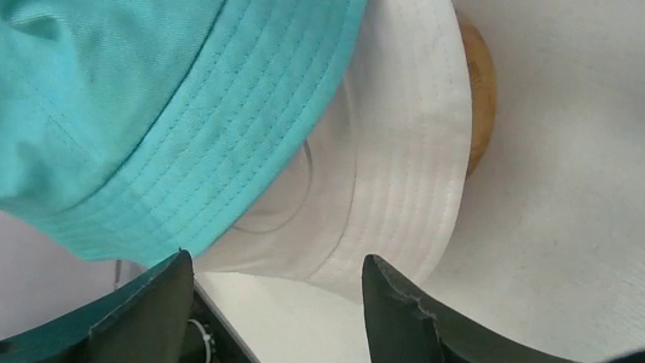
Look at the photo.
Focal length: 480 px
If the image were flipped horizontally, which would be further left, the brim seen at 260,84 or the teal hat seen at 120,71? Answer: the brim
To set a block down between the brim seen at 260,84 and the teal hat seen at 120,71 in the image, which side of the brim seen at 260,84 should it go on, left or right? Answer: left
